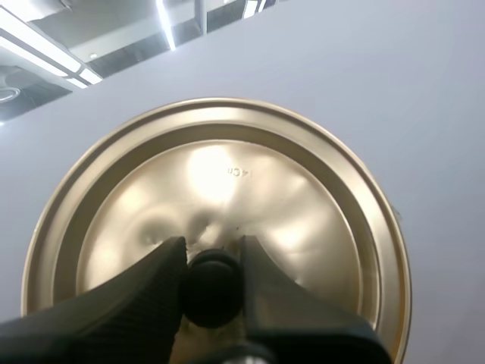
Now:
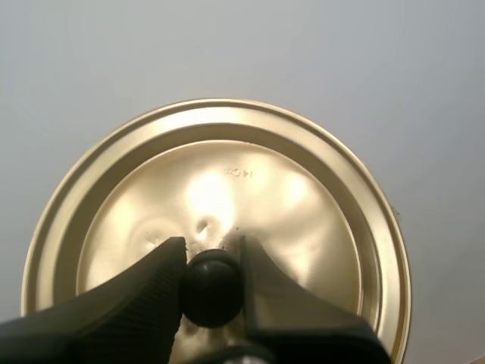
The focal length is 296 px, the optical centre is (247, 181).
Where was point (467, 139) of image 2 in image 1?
[434, 237]
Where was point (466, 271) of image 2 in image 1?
out of view
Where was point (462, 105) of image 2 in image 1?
[425, 209]
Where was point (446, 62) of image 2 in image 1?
[407, 174]
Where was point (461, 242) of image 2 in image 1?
[445, 338]
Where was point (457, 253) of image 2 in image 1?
[443, 350]
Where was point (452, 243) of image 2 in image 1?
[436, 339]
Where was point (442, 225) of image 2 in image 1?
[424, 318]
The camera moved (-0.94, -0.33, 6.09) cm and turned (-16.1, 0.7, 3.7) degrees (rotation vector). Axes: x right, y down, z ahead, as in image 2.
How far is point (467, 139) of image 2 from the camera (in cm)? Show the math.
Same point in image 1: (434, 237)
Lens distortion: small
Without the rotation = (434, 237) rotated by (16.1, -0.7, -3.7) degrees = (428, 141)
Disparity in x = 428 - 467 = -39 px
Pixels from centre = 428 - 247 = 181 px
Depth = (focal length * move right - pixels from centre * move ahead) / disparity = (296 * (-0.94) - 181 * 6.09) / (-39) = (-278.24 - 1102.29) / (-39) = -1380.53 / (-39) = 35.4 cm
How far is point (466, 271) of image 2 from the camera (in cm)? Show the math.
Same point in image 1: out of view, so can't triangulate
Depth by eye ≈ 43.7 cm
